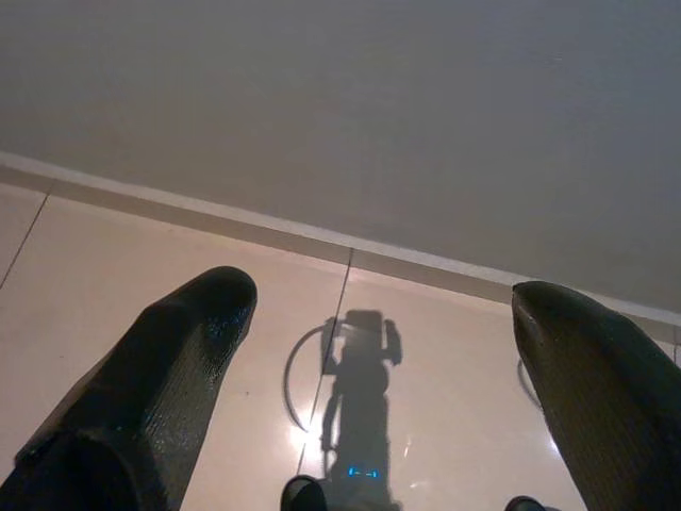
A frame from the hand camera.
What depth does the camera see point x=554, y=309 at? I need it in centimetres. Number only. 8.6
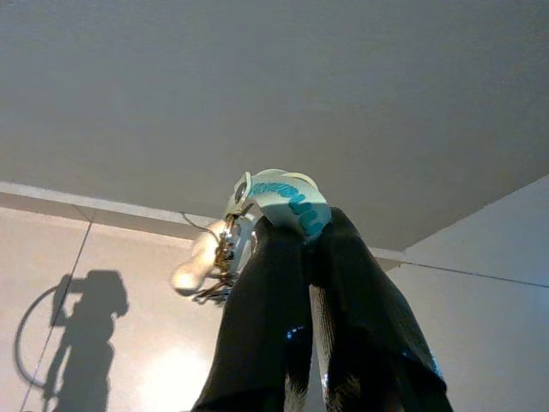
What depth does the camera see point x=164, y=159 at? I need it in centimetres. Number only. 43.8
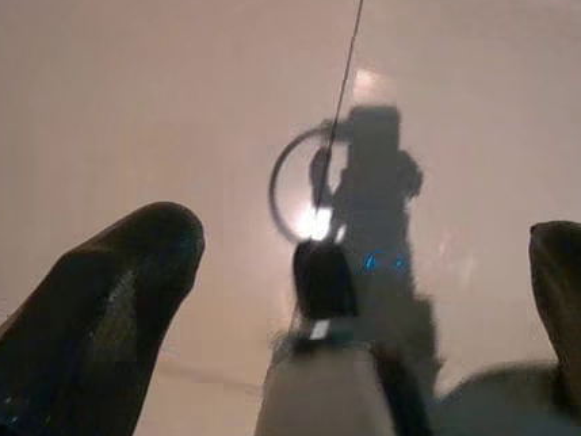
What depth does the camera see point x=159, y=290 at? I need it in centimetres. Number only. 8.5
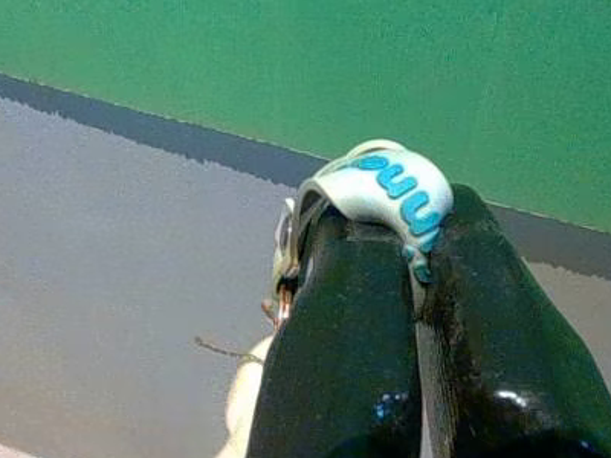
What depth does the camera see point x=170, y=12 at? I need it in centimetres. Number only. 25.5
